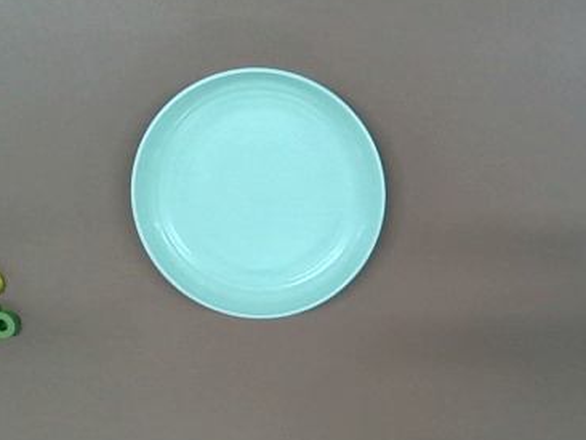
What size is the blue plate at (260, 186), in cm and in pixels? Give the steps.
Actual size ≈ 19.8 cm
Opposite edges: (132, 193), (385, 193)
Apparent size = 385 - 132 = 253 px
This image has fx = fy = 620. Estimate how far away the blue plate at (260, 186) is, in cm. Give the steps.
Distance = focal length * actual size / apparent size = 620 * 19.8 / 253 = 48.5 cm
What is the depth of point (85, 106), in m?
0.490
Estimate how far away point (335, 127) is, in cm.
47.9
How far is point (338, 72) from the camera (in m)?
0.481
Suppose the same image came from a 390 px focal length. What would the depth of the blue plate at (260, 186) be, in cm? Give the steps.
Distance = focal length * actual size / apparent size = 390 * 19.8 / 253 = 30.5 cm
